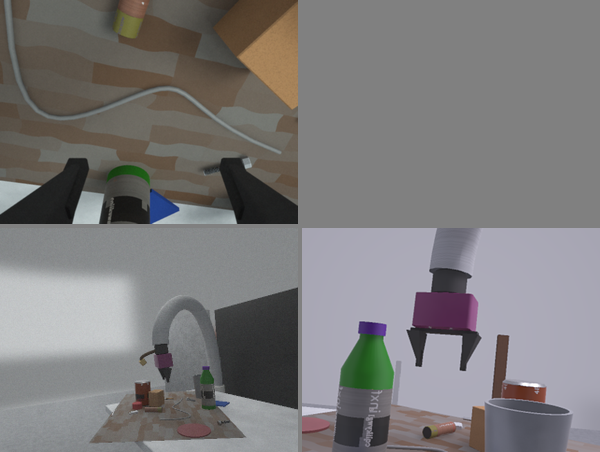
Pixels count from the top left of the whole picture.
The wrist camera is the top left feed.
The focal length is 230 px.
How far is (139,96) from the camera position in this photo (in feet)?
0.74

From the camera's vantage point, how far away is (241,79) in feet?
0.72

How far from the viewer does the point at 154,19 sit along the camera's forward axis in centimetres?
18.6

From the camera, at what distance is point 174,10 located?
18.3cm

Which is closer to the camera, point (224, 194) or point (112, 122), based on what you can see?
point (112, 122)

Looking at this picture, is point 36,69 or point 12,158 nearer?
point 36,69

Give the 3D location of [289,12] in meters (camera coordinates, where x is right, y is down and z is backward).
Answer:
(0.076, -0.054, -0.123)

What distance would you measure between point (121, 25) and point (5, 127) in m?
0.18

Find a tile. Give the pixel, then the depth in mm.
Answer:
(160, 207), 336 mm

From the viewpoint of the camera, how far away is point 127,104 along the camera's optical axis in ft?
0.78

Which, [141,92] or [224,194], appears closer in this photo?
[141,92]

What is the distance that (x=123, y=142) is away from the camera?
267 mm

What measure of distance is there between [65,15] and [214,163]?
0.763 ft

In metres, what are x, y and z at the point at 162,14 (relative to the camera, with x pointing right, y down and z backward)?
(0.011, -0.079, -0.184)

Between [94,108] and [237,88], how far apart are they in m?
0.15

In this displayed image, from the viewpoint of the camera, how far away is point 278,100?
0.764ft

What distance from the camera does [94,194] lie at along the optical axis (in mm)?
326

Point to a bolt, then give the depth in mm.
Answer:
[216, 169], 284 mm

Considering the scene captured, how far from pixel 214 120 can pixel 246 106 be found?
3.6cm

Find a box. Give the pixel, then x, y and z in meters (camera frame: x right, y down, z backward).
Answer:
(265, 42), at (0.068, -0.040, -0.133)
